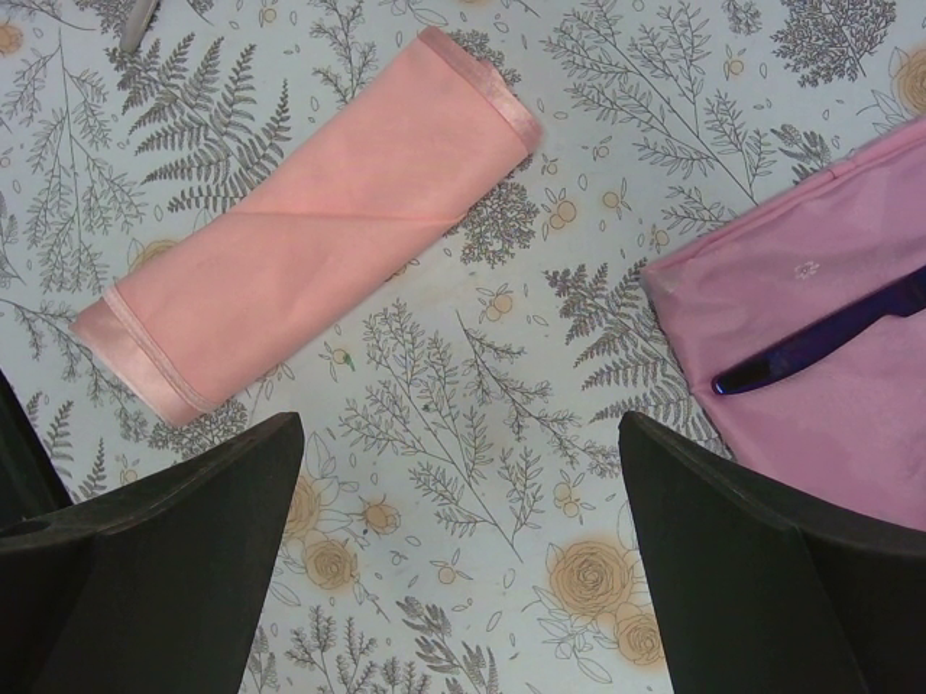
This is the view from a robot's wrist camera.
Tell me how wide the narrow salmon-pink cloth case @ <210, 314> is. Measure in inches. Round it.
Best guess: 3 in.
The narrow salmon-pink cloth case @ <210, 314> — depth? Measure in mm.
Around 292 mm.
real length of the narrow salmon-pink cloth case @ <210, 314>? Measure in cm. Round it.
24 cm, roughly.
